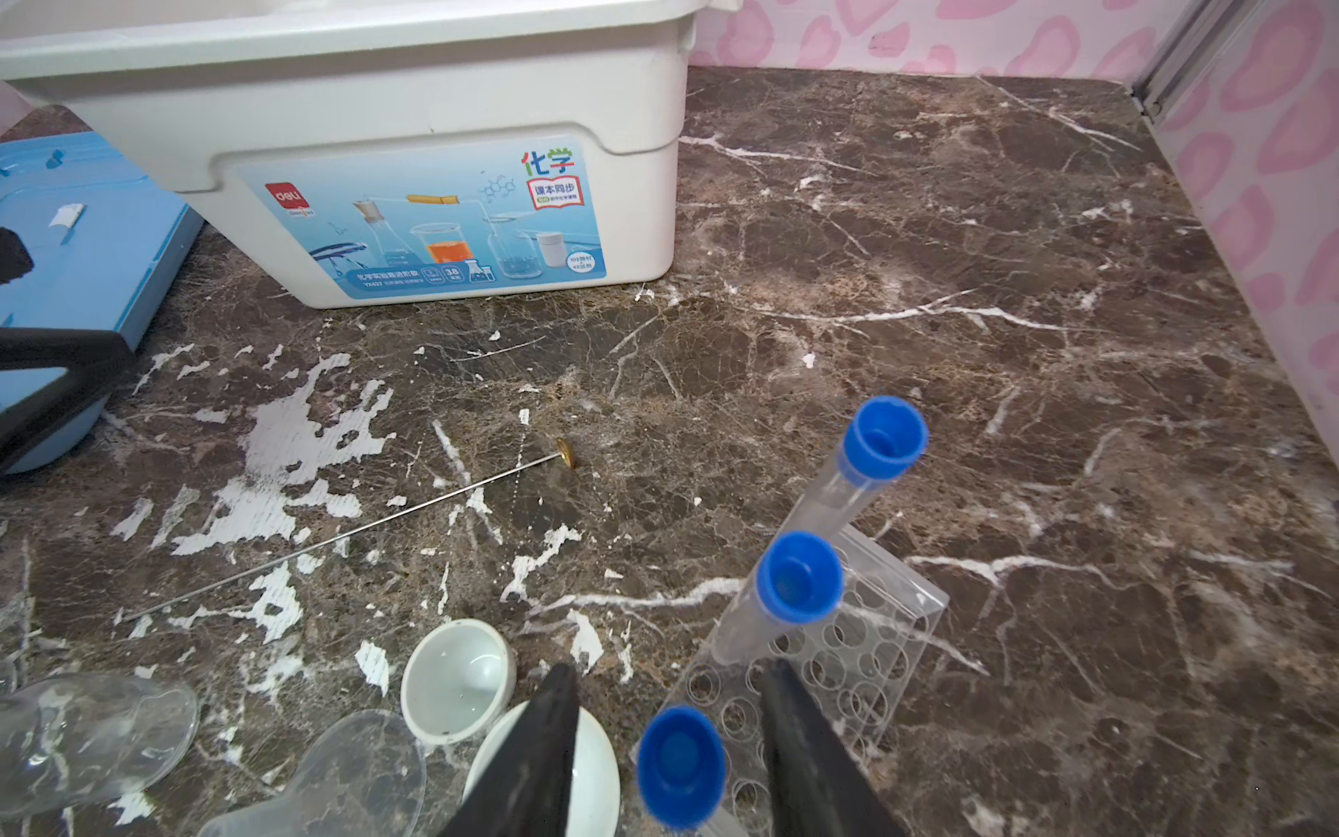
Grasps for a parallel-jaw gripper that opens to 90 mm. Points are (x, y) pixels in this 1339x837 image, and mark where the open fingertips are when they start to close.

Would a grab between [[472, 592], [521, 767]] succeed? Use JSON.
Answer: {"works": true}

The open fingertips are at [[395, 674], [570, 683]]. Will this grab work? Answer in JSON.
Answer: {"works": true}

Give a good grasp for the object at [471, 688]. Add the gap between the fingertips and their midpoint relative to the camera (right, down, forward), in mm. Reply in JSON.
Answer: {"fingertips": [[462, 769], [498, 603]], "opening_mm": 65, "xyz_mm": [-87, 116, 222]}

